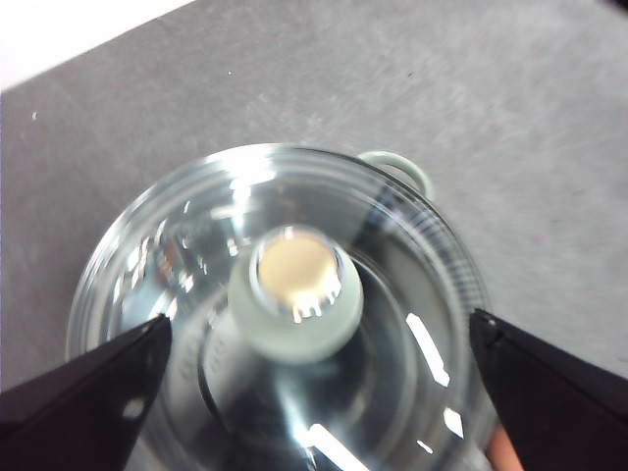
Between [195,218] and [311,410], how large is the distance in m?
0.169

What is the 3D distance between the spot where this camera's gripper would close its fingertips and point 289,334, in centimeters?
9.6

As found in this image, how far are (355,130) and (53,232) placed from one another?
1.102ft

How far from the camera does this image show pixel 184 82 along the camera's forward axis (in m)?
0.542

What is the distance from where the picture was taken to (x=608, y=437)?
0.079 metres

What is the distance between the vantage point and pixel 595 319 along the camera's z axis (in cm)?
42.9

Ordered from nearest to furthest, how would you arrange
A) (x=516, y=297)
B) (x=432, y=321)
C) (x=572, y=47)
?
(x=432, y=321)
(x=516, y=297)
(x=572, y=47)

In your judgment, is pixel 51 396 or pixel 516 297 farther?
pixel 516 297

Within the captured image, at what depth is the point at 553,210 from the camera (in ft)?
1.611

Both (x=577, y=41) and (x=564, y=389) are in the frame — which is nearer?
(x=564, y=389)

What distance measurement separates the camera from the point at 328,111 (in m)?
0.539

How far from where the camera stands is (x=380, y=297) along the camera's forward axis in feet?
1.223

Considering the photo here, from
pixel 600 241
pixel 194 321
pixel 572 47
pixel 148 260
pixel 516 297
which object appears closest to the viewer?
pixel 148 260

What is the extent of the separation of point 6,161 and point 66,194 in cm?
8.1

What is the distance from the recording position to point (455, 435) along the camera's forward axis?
247 mm

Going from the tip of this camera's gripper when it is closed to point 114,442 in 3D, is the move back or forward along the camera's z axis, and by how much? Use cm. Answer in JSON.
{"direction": "back", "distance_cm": 3.2}

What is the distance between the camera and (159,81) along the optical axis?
539 mm

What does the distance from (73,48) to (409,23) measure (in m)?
0.446

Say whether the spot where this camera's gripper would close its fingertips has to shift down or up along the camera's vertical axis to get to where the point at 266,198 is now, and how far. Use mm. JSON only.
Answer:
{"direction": "up", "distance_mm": 54}

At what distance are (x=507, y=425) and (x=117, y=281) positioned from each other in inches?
8.91

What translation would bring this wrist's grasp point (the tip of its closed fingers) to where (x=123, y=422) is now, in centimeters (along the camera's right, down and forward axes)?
(-4.6, 1.6, -2.9)

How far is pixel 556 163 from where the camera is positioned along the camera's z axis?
52.5cm

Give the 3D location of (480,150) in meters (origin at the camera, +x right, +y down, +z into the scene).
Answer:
(0.187, -0.101, 0.526)

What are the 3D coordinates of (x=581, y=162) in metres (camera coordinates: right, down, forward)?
(0.307, -0.087, 0.529)

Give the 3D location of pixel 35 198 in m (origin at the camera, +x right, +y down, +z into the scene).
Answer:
(-0.285, -0.037, 0.447)

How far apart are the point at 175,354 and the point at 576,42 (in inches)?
26.79
